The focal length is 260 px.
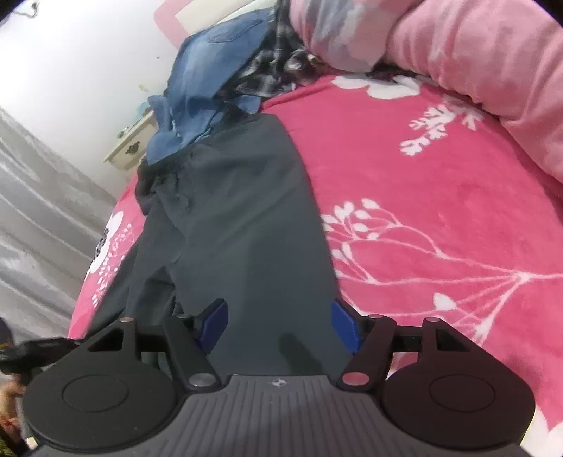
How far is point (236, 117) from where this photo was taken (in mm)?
477

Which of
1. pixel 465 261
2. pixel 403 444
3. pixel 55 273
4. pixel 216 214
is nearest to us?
pixel 403 444

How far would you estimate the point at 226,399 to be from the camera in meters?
0.050

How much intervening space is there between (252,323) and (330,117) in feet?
0.998

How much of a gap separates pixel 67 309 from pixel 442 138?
164.7cm

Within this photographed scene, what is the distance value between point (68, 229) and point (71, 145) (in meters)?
0.563

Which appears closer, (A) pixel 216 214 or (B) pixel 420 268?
(B) pixel 420 268

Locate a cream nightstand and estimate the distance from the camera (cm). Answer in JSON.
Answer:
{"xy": [131, 148], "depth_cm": 127.9}

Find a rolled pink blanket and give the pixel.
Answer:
(457, 46)

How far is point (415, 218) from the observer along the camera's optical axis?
20.2cm

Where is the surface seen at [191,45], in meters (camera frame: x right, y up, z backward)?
(-0.216, 0.490, -0.486)

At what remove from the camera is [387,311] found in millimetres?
178

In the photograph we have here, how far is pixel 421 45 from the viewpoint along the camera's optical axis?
0.629 ft

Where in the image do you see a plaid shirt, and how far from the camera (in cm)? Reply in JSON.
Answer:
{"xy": [274, 70], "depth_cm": 45.9}

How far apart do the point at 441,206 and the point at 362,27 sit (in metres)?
0.259

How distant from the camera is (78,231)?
46.37 inches

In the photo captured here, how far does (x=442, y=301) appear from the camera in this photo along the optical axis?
157 millimetres

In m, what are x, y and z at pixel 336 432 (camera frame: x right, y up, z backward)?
(0.011, -0.037, -0.041)

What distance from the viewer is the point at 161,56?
112.6 centimetres

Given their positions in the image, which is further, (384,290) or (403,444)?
(384,290)
